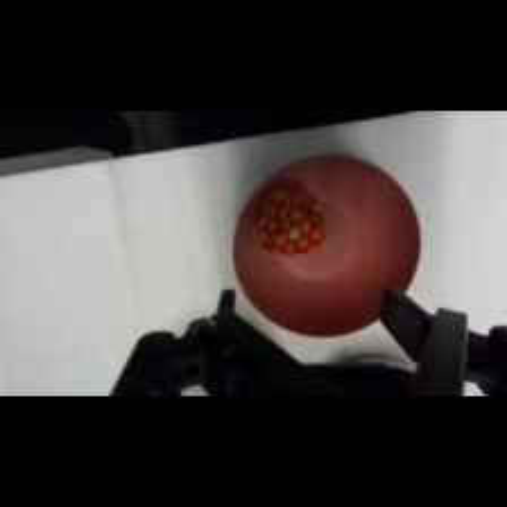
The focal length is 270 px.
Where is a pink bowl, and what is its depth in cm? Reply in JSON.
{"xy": [372, 245], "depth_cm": 29.9}
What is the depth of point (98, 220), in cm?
32.0
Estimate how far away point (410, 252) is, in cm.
26.4
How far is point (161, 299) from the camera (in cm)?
33.6
